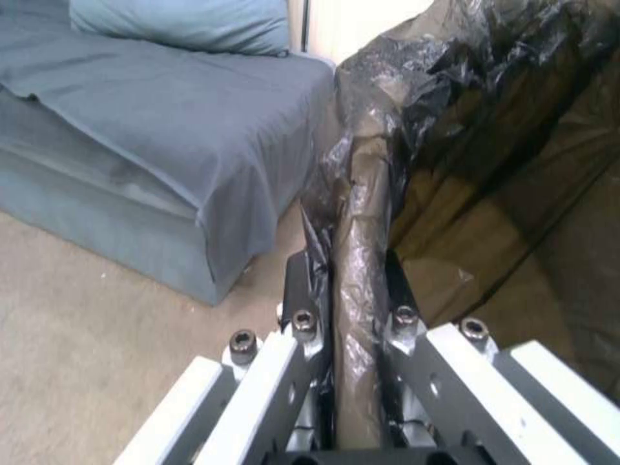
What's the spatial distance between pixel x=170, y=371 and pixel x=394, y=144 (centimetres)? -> 58.9 cm
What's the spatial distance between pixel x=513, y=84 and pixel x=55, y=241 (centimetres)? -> 96.0 cm
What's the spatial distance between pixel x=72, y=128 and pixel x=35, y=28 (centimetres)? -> 53.9 cm
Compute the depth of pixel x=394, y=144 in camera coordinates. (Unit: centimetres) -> 12.8 cm
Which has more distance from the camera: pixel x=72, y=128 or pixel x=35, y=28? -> pixel x=35, y=28
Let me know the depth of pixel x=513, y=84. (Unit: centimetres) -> 15.3 cm
